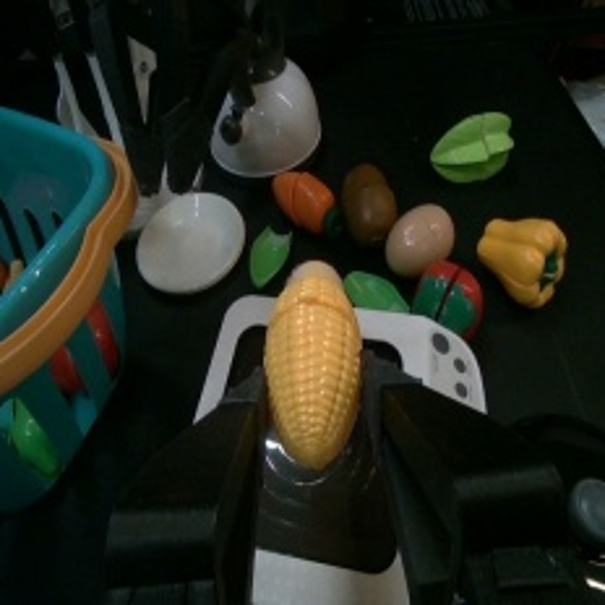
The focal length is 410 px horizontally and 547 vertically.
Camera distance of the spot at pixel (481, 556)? 0.071 m.
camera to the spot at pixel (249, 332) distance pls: 0.281 m.
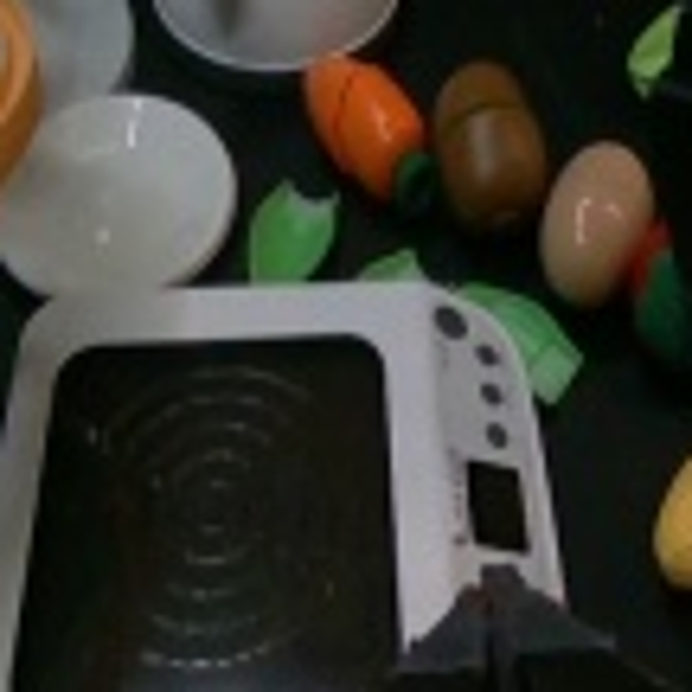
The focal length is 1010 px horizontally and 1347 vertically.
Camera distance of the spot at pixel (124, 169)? 0.440 m.
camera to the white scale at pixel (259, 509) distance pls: 0.320 m.
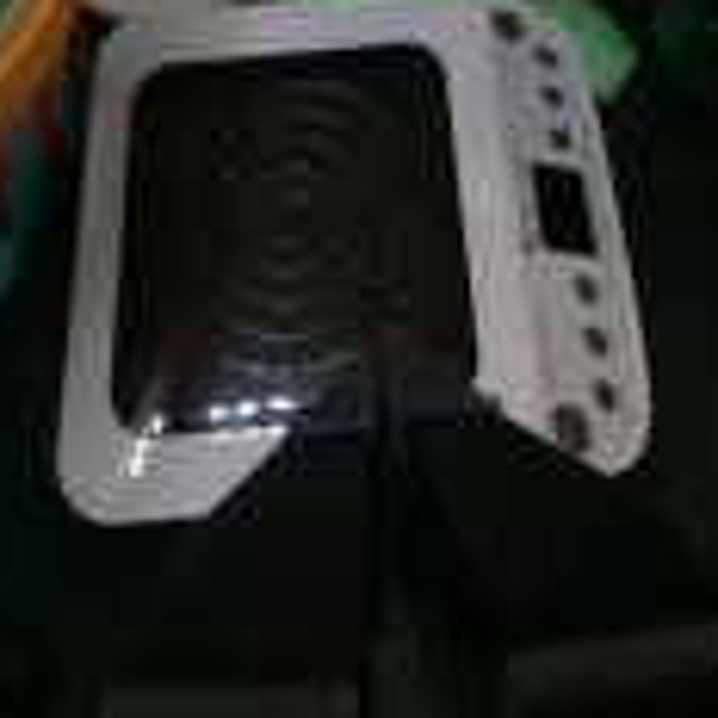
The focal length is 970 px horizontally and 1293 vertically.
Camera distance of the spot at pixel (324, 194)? 0.317 m.
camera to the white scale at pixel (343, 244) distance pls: 0.310 m.
